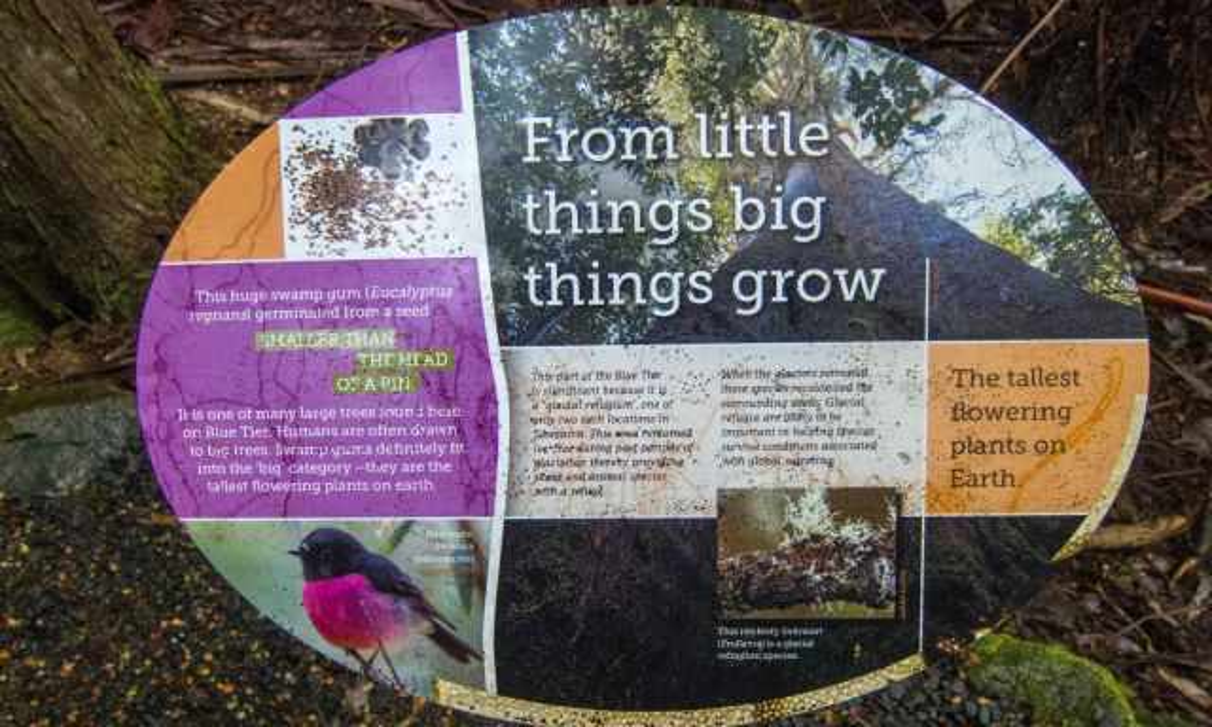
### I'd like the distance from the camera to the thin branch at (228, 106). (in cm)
121.2 centimeters

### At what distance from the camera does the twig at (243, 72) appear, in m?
1.219 meters

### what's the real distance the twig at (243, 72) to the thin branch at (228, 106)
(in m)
0.039 meters

